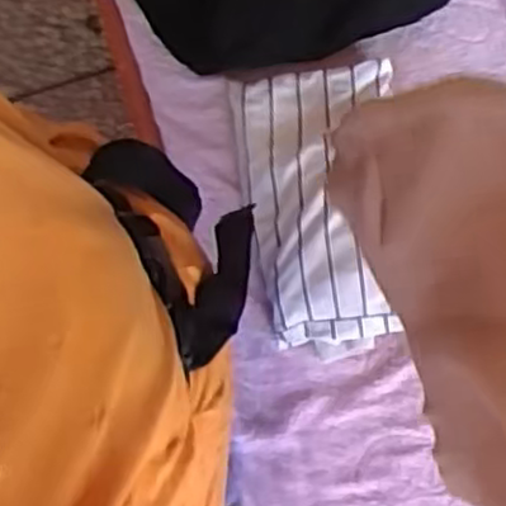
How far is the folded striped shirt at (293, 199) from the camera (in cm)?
84.5
